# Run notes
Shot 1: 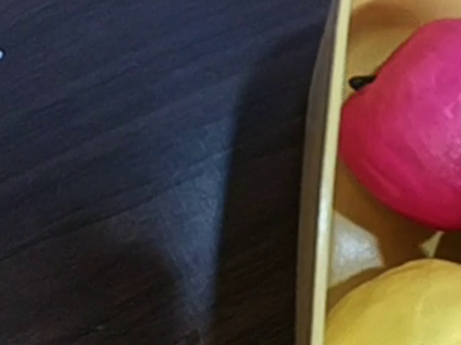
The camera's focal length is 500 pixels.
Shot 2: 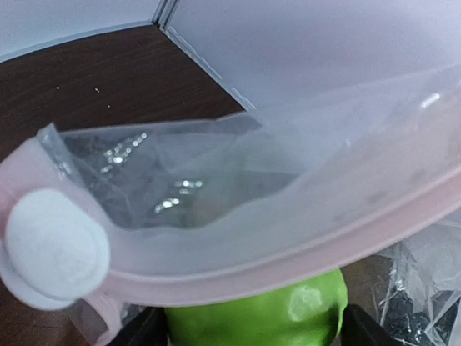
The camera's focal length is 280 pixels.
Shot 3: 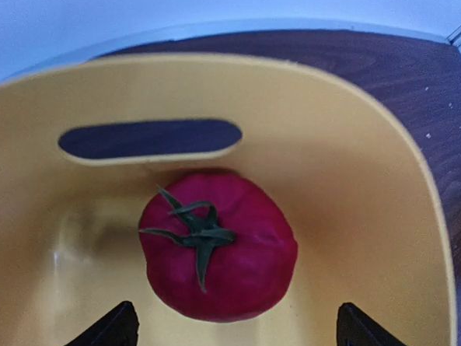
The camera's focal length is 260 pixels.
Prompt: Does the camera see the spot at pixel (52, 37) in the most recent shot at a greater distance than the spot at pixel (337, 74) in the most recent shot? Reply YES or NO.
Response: NO

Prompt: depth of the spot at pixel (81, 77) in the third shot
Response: ~0.070m

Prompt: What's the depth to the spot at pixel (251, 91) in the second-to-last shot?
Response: ~0.545m

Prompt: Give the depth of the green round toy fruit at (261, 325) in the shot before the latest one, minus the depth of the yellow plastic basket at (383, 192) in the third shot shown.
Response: -0.027m

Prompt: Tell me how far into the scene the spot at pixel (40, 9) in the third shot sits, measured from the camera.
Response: ~0.150m

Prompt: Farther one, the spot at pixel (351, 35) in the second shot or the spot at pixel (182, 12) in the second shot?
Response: the spot at pixel (182, 12) in the second shot

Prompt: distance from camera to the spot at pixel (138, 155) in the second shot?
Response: ~0.337m

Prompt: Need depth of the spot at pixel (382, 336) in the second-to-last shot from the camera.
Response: ~0.058m

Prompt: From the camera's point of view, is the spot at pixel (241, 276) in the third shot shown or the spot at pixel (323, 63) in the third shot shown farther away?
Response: the spot at pixel (323, 63) in the third shot shown

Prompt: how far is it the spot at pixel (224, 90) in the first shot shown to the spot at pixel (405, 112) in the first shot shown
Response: ~0.089m

